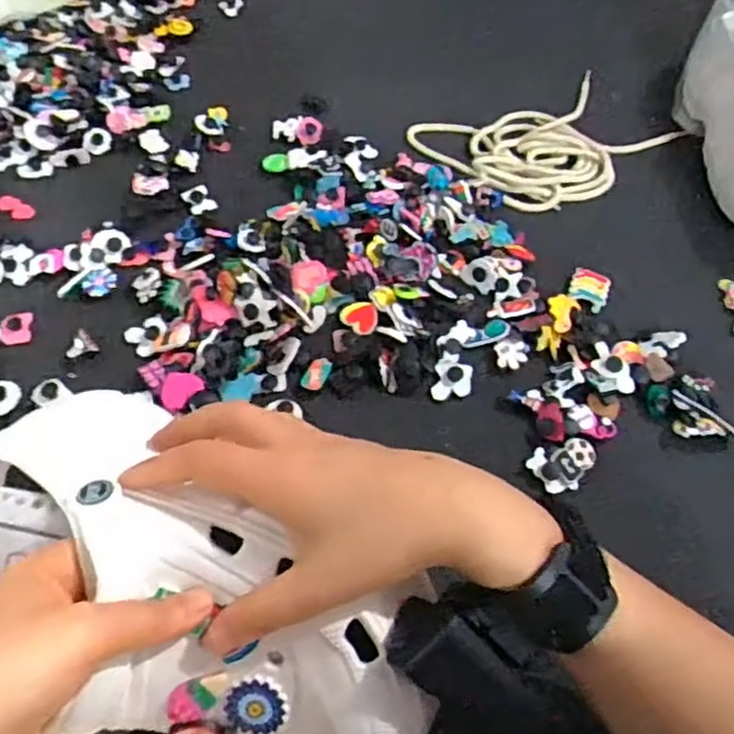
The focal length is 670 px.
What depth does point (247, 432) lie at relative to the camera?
31.6cm

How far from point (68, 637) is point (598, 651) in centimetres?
21.4

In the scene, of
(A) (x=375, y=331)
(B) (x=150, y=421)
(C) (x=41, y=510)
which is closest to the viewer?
(C) (x=41, y=510)

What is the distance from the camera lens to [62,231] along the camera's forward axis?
1.805 ft

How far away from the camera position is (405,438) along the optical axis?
46.0 cm

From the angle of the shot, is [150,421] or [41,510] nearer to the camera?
[41,510]

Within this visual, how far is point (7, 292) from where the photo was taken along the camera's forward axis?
51.9cm

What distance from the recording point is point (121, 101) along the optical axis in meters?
0.615

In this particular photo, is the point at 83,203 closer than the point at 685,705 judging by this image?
No

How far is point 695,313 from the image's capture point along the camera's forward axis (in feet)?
1.735

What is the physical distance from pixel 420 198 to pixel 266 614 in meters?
0.367

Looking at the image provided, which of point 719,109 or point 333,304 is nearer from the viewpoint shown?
point 333,304

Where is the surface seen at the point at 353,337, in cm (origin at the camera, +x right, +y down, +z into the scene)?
(-0.9, -2.2, 48.8)

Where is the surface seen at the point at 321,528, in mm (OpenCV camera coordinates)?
(-18, 65, 281)

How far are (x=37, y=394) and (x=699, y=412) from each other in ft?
1.464

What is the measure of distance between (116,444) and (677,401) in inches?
13.82

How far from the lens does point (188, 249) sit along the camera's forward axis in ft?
1.751

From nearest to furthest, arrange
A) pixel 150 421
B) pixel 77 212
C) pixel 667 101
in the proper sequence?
pixel 150 421
pixel 77 212
pixel 667 101

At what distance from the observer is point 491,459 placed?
44.5cm

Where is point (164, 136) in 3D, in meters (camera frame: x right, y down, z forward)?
(-0.182, -0.208, 0.598)

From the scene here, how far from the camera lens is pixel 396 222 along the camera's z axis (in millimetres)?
521

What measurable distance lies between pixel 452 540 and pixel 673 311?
0.378m

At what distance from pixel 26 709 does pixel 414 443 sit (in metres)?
0.265
